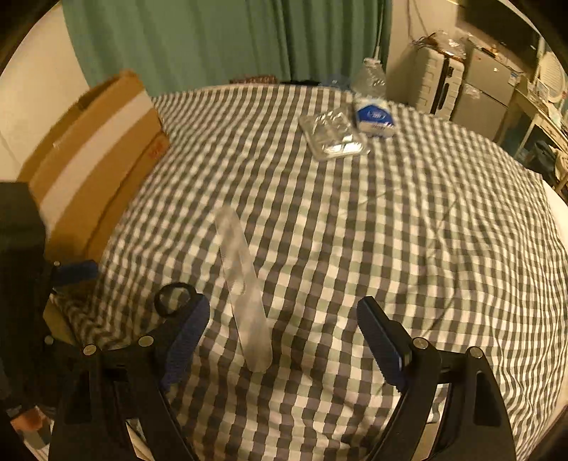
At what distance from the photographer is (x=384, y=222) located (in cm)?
18.7

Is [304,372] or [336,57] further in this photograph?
[336,57]

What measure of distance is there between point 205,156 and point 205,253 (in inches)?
5.51

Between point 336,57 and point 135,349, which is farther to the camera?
point 336,57

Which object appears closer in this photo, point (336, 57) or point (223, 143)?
point (223, 143)

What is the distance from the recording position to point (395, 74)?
46.51 inches

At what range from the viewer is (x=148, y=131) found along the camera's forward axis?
0.749ft

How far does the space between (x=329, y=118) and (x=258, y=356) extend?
0.282m

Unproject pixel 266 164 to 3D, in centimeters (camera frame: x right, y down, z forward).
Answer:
(-2.0, -8.3, 24.0)

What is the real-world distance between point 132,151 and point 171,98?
231mm

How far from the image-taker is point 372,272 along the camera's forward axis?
169mm

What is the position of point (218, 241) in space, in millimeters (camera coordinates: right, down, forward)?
(-62, 3, 201)

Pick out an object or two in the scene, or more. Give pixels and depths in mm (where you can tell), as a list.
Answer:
- blue-and-white tissue pack (373, 117): 235 mm
- suitcase (438, 84): 844 mm
- foil blister pack (332, 134): 239 mm
- water bottle (370, 76)
- hair tie (174, 300)
- comb (243, 284): 180 mm

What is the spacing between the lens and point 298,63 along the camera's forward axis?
1.467 metres

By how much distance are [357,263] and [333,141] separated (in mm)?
147

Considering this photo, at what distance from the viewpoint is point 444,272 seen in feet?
0.511

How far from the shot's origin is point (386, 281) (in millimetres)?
164

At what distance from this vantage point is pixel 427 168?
0.214m
